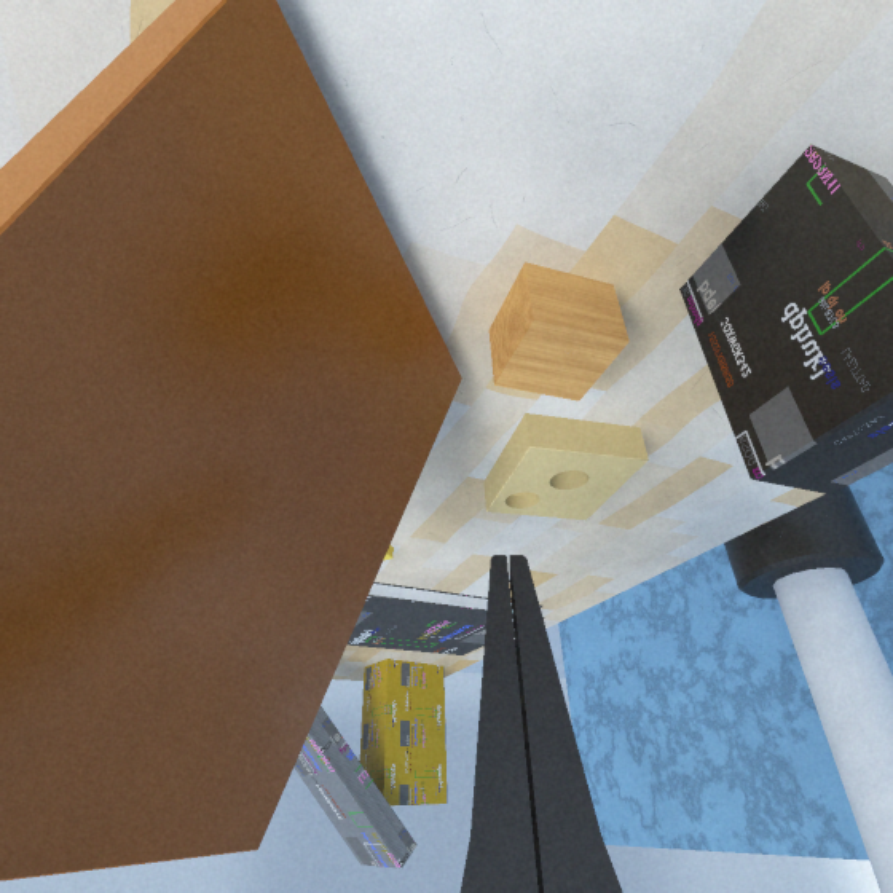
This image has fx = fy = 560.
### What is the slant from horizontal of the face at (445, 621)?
0°

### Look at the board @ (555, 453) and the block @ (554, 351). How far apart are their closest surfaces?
0.043 m

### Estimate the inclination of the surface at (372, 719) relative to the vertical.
0°

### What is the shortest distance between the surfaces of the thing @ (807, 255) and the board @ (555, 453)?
0.075 m

